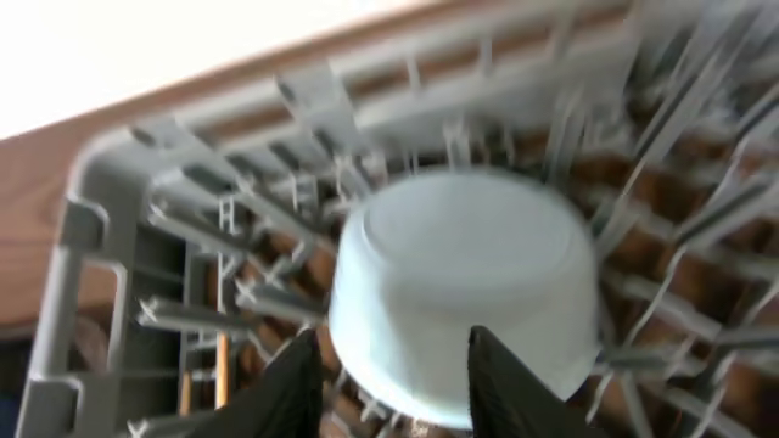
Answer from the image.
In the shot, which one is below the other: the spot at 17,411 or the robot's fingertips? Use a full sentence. In the shot, the spot at 17,411 is below the robot's fingertips.
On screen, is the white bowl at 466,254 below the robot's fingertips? No.
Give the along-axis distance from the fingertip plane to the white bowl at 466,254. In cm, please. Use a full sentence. Along the tool axis, the white bowl at 466,254 sits beyond the tool tip by 5 cm.
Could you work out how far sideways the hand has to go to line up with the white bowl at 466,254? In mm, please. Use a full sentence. Measured sideways from the fingers, the position of the white bowl at 466,254 is 28 mm to the right.
